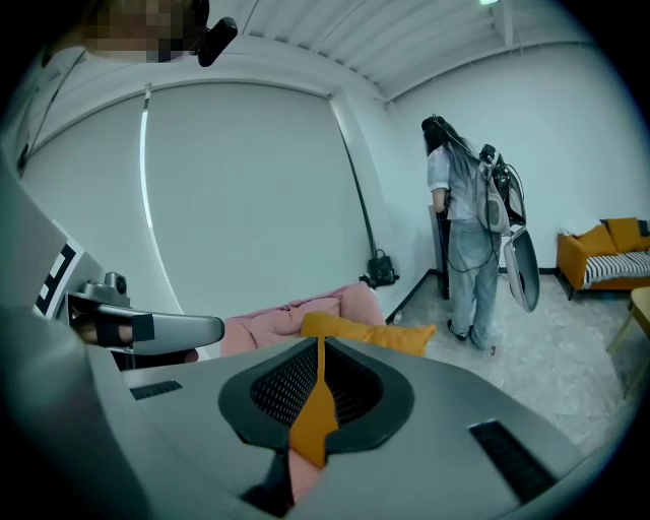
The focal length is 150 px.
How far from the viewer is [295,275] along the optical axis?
1061 millimetres

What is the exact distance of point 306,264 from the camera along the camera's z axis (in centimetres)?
111.2

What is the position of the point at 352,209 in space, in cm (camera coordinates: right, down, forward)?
(27.7, -48.3, 140.4)

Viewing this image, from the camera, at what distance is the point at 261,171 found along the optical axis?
89.4 cm

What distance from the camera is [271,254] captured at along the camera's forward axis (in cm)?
95.9

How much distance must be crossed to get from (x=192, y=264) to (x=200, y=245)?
114 millimetres

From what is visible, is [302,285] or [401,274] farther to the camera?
[401,274]

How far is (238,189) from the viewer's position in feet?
2.677

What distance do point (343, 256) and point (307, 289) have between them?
446 millimetres

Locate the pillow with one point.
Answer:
(371, 334)

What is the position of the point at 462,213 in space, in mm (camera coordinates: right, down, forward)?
(766, -258, 656)

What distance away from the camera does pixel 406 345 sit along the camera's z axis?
0.933ft

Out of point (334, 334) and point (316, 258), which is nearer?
point (334, 334)

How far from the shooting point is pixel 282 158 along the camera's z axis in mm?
977

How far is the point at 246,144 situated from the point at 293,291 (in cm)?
106.6

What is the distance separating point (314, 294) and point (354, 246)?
597 mm

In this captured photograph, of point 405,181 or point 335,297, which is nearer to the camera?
point 335,297

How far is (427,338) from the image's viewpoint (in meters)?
0.272
